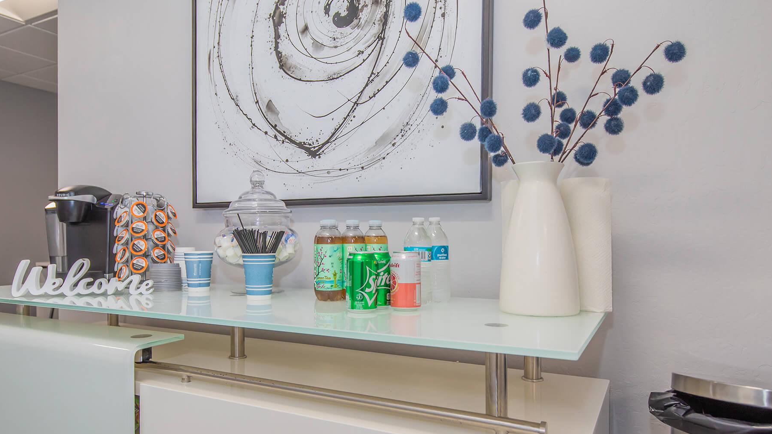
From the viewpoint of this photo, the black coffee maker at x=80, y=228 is 6.2 ft away.
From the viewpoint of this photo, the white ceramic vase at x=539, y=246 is 4.1 ft away.
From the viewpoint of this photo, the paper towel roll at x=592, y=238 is 4.3 ft away.
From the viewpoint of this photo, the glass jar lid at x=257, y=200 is 5.9 ft away.
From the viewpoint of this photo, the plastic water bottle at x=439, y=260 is 4.8 ft away.
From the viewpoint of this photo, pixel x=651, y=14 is 4.7 ft away.
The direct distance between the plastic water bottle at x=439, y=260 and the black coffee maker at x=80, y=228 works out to 3.6 ft.
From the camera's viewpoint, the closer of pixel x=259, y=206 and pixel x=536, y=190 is pixel x=536, y=190.
